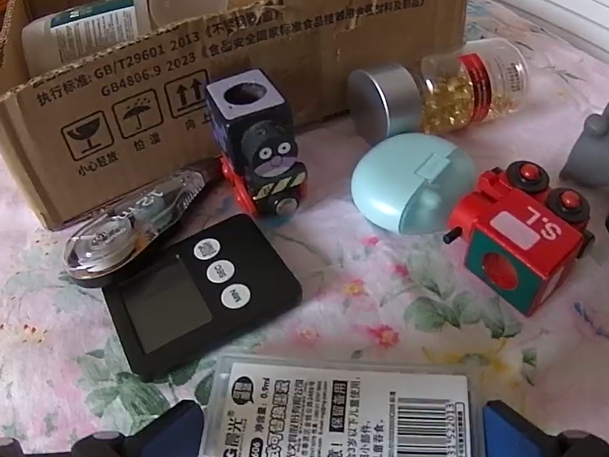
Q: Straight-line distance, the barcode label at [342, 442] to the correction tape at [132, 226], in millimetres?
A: 122
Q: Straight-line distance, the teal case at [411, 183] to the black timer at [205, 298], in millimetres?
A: 94
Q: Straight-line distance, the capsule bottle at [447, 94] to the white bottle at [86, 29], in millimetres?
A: 216
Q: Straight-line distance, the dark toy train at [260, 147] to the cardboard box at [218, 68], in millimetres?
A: 52
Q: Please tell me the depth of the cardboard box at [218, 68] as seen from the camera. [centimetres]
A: 19.4
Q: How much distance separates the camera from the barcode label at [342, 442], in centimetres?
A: 14.5
